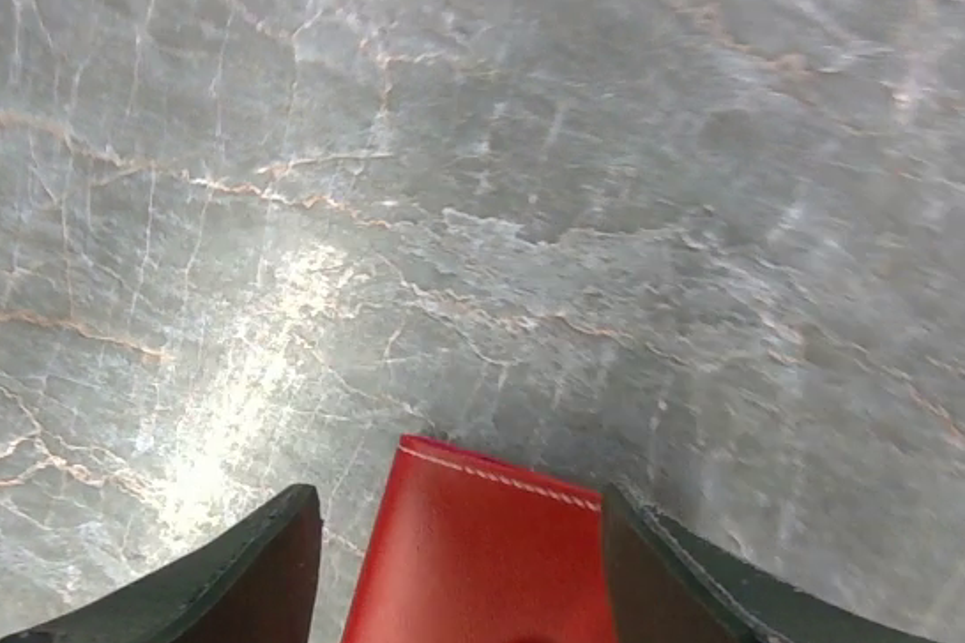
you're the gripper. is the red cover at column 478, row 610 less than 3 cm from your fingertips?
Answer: nope
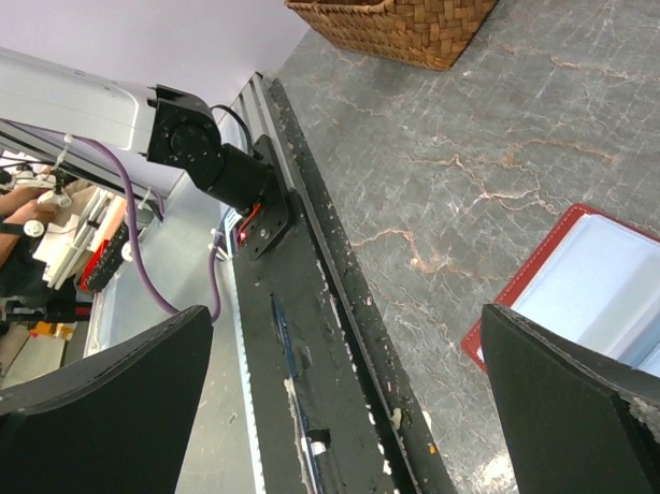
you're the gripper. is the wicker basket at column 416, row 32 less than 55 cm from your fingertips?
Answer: yep
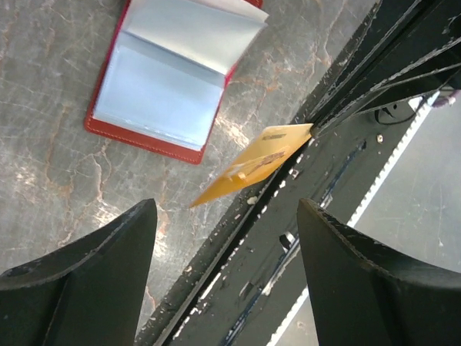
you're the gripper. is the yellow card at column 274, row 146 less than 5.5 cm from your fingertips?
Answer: yep
